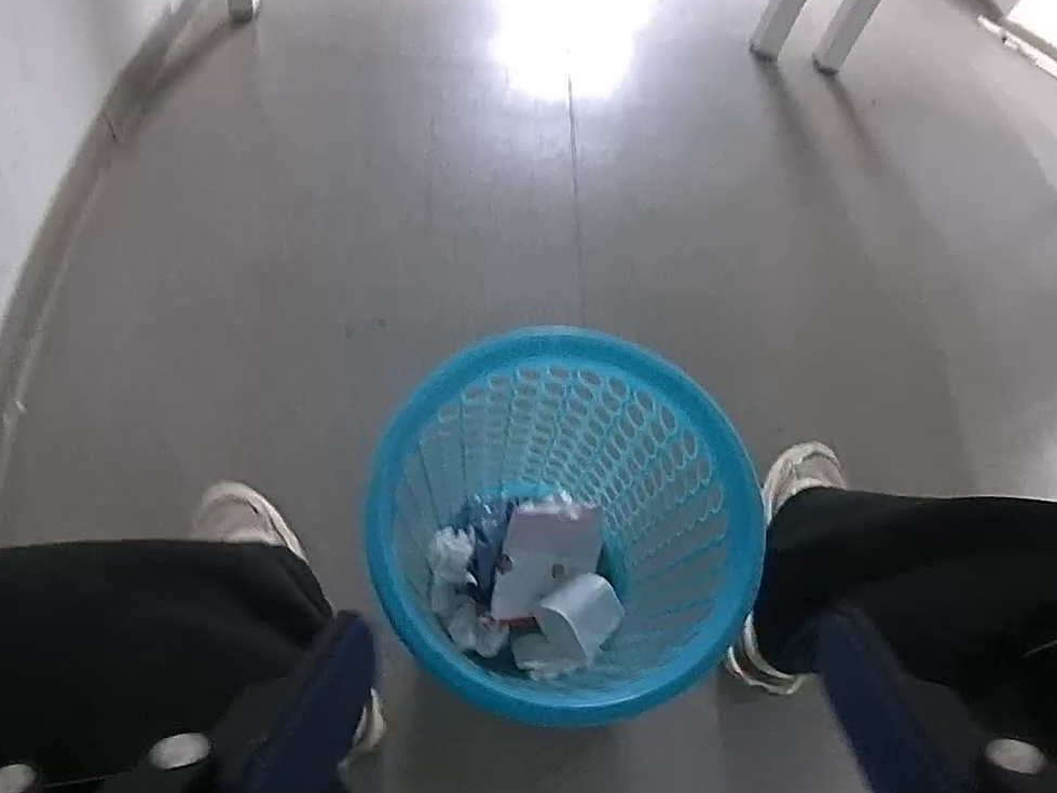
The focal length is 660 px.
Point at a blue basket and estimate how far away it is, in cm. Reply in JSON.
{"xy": [590, 415], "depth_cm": 54.4}
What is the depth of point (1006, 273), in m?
1.06
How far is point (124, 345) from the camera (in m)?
0.63
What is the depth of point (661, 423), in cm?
50.4
